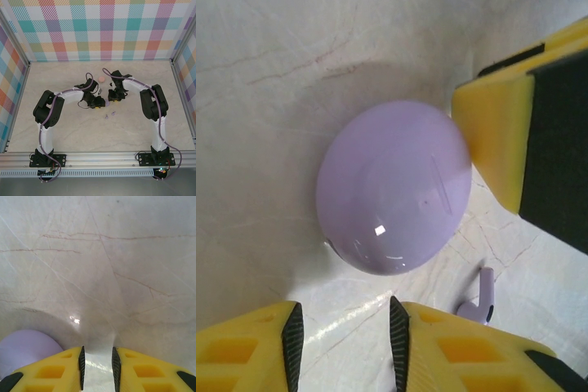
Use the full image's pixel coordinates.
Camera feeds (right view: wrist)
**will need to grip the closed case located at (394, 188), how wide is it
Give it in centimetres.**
Roughly 4.1 centimetres

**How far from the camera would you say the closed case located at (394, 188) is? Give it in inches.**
Roughly 3.1 inches

